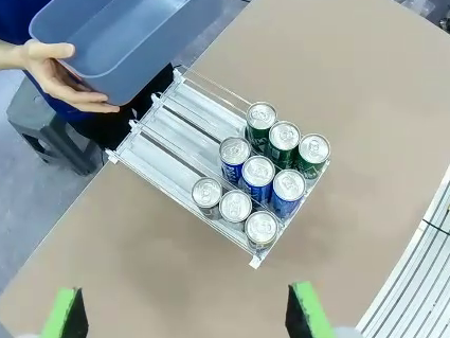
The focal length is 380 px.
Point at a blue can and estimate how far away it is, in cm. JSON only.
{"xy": [256, 170], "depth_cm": 59.2}
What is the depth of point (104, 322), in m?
0.695
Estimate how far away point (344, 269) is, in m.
0.651
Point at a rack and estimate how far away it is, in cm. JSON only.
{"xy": [169, 148], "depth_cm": 78.0}
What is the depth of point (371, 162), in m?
0.703
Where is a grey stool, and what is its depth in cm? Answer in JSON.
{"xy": [31, 114], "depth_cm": 146.9}
